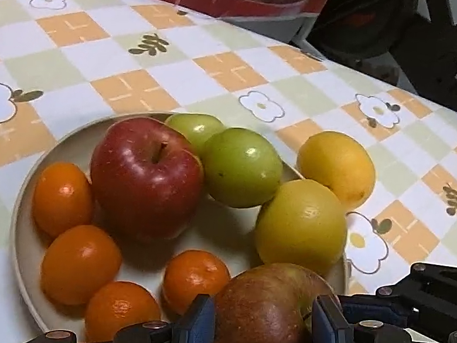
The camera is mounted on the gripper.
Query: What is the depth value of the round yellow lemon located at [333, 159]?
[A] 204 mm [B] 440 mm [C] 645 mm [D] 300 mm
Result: [D] 300 mm
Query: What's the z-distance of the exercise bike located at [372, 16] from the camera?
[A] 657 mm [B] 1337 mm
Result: [B] 1337 mm
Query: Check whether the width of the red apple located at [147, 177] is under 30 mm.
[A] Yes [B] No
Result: [B] No
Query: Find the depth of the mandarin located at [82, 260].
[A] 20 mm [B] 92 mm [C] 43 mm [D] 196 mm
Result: [D] 196 mm
